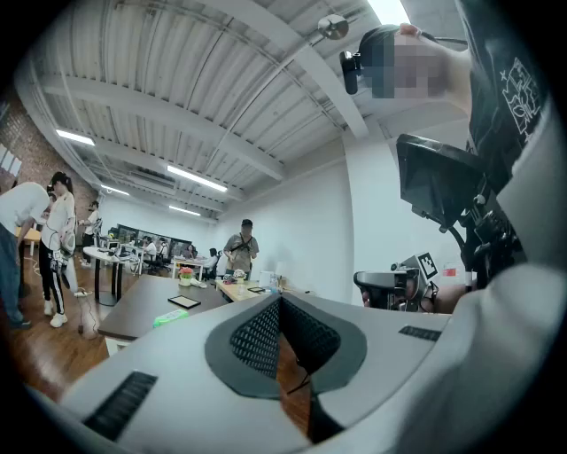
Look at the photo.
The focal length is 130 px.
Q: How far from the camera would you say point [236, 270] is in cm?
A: 181
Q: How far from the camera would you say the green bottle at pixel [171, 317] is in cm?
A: 48
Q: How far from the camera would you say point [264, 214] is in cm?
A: 301
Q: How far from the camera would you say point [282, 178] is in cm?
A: 258
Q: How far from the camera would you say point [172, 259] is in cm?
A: 459
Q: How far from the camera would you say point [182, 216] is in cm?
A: 499
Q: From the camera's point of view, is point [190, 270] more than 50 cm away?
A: yes
